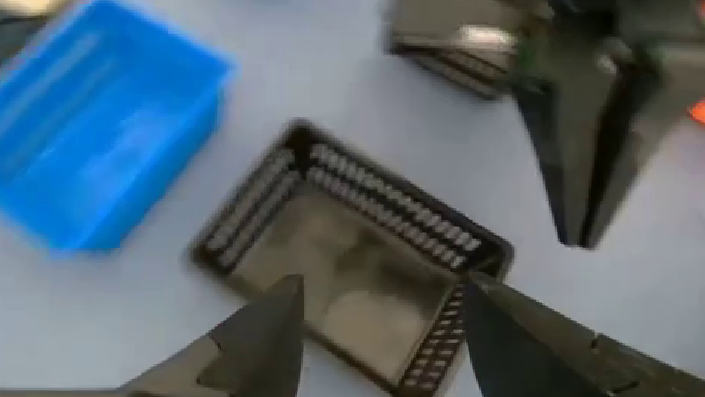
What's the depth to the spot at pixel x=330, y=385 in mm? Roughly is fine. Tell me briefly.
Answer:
It's roughly 290 mm from the lens.
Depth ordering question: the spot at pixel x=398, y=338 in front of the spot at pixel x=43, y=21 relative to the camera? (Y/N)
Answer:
Y
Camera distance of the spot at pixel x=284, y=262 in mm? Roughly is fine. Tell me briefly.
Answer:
Roughly 315 mm.
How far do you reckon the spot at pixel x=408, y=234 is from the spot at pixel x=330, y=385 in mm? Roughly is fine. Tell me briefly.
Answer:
That's roughly 107 mm.
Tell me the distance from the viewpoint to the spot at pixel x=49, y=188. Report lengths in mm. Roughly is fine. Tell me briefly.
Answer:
It's roughly 317 mm from the lens.
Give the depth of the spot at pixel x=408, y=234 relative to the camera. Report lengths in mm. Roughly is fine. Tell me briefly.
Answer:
315 mm or so.
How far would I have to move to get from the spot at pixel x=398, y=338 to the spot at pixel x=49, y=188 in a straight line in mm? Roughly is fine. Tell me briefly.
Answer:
Just about 253 mm.
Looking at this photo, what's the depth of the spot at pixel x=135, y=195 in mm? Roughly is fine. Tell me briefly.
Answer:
It's about 282 mm away.
